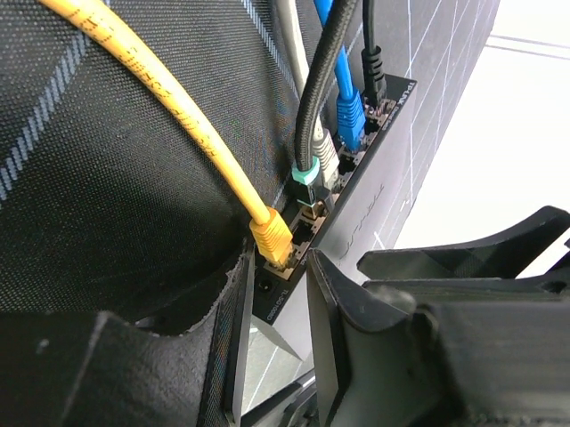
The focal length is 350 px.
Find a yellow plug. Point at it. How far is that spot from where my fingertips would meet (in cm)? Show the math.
Where the fingertips would meet: pixel (278, 258), depth ≈ 14.9 cm
Yellow plug: pixel (273, 237), depth ≈ 13.5 cm
Forward = object depth - fingertip depth = 13.5 - 14.9 = -1.4 cm
Right of the fingertips ≈ -0.1 cm
Down from the fingertips ≈ -0.9 cm
Distance = √(forward² + right² + down²) = √((-1.4)² + (-0.1)² + (-0.9)²) = 1.7 cm
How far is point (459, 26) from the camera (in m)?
0.38
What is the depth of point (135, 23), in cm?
7.2
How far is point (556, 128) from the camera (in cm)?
67.0
